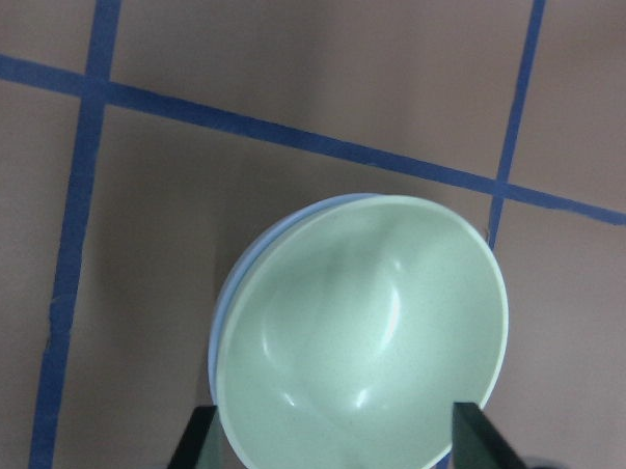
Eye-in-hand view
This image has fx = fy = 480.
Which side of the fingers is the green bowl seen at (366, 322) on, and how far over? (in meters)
right: 0.027
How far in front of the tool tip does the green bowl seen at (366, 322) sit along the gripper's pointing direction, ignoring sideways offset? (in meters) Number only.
0.115
